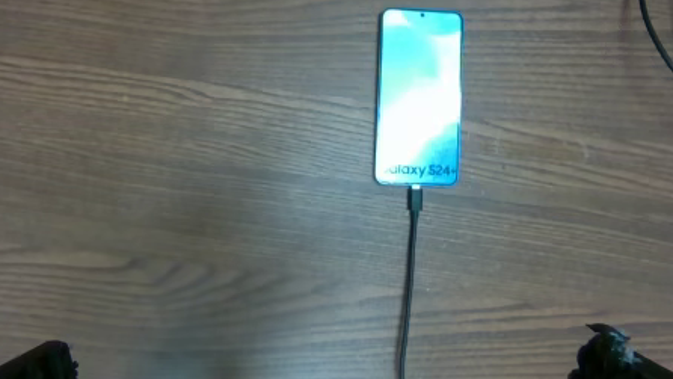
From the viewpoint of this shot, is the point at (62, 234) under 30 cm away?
no
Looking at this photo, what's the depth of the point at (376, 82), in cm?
44.8 cm
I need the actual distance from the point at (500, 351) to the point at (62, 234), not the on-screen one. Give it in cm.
40.9 cm
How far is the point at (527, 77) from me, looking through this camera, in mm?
466 mm
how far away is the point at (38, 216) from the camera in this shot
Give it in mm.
412 mm
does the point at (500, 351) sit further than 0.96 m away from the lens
no
